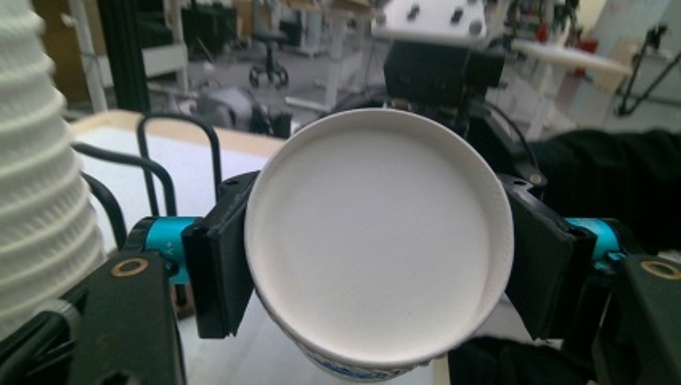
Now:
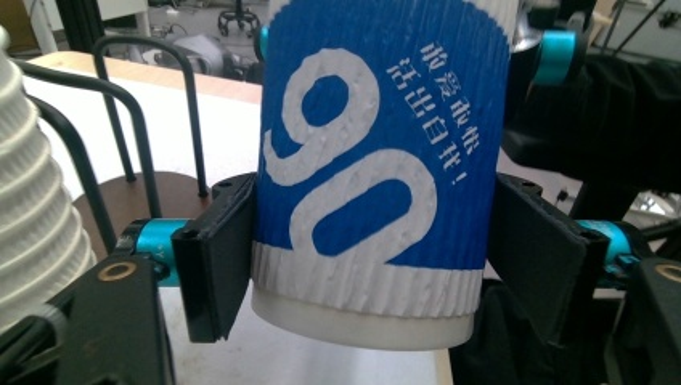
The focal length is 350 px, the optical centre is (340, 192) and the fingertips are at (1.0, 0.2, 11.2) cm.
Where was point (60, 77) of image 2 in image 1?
[108, 156]
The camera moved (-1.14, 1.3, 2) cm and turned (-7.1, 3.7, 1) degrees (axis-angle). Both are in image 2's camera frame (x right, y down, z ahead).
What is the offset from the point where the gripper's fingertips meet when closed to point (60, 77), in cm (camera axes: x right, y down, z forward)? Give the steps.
Match in image 1: (108, 156)
Lens distortion: small
Corrected for the turn = (108, 156) rotated by (7.1, -3.7, -1) degrees = (68, 113)
Disparity in y = 113 - 77 = 36 px
Pixels from centre = 113 - 192 = -79 px
Depth = (focal length * move down - pixels from centre * move ahead) / disparity = (350 * 1.3 - (-79) * 2) / 36 = (455 - (-158)) / 36 = 613 / 36 = 17.0 cm
Right of the camera ≈ -13.8 cm
Down from the camera ≈ -5.6 cm
From the fingertips = (right, down, depth) - fingertips = (-13.8, -5.6, 17.0) - (1.0, 0.2, 11.2) = (-14.8, -5.8, 5.8) cm
If I closed now, would that point be between the fingertips? no
